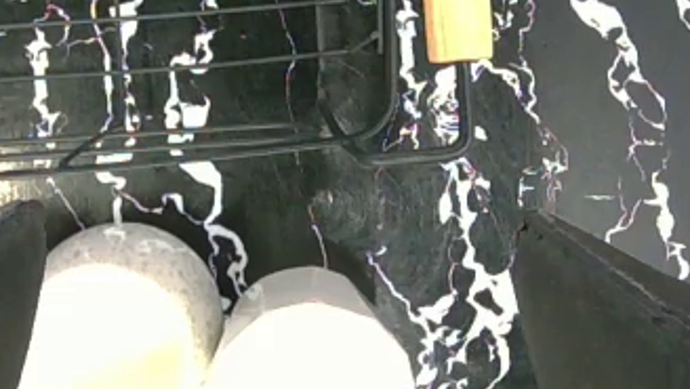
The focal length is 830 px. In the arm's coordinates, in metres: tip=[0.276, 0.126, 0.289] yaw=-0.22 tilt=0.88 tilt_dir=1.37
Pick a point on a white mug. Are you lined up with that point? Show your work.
White mug: pixel (127, 333)
Going straight down, the gripper lands at: (293, 165)
Error right in the picture ≈ -0.068 m
Error up in the picture ≈ -0.066 m
Picture right, in the arm's axes = (cos(yaw), sin(yaw)) = (cos(-0.22), sin(-0.22)) = (0.976, -0.218)
Picture up, in the arm's axes = (-sin(yaw), cos(yaw)) = (0.218, 0.976)
Move = error right × picture right + error up × picture up = -0.068 × (0.976, -0.218) + (-0.066) × (0.218, 0.976) = (-0.081, -0.050) m
Goal = tip + move = (0.276, 0.126) + (-0.081, -0.050) = (0.195, 0.076) m
Length of the move = √((-0.081)² + (-0.050)²) = 0.095 m
Lined up (within 0.02 m)? 0.095 ≥ 0.02, so no
